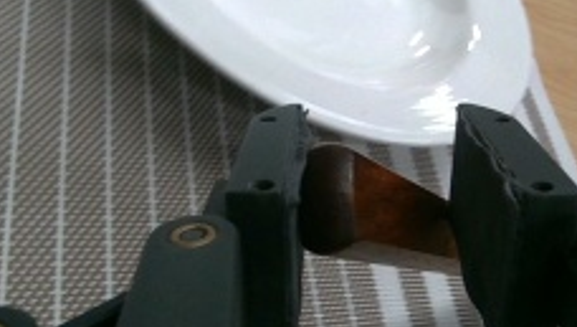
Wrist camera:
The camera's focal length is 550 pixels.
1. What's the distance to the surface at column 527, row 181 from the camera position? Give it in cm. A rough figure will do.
~8 cm.
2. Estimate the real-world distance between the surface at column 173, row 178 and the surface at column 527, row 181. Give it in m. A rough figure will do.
~0.13 m.
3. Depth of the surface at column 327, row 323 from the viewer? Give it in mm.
~180 mm.
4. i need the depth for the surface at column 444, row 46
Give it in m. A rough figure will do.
~0.26 m.
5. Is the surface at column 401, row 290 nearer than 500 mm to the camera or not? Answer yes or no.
Yes.
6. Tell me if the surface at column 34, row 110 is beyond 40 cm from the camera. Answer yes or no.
No.
